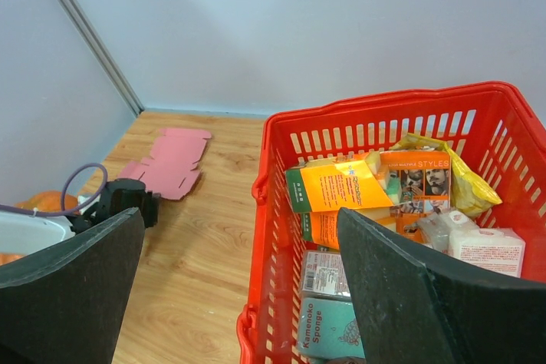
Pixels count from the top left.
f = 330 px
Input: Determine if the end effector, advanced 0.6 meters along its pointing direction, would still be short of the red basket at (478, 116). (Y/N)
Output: N
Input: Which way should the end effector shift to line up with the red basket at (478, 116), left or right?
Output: right
